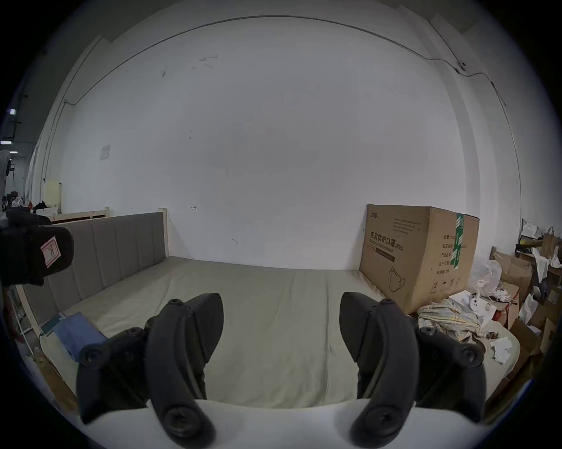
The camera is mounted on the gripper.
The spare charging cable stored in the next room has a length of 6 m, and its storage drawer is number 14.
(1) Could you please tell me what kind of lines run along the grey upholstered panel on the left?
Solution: Vertical seams
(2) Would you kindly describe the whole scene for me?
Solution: A wide fisheye view shows a bed with a plain greenish-grey sheet and a grey padded panel on the left, set against a white wall. A large brown carton stands on the right beside a pile of assorted clutter. Dark gripper parts are visible along the lower part of the view.
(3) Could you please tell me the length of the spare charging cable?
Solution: The spare charging cable is 6 m long.
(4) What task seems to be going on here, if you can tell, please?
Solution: Unclear; possibly tidying or making a bed
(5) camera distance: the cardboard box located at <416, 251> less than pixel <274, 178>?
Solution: yep
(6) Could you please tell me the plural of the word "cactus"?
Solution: Cacti or cactuses
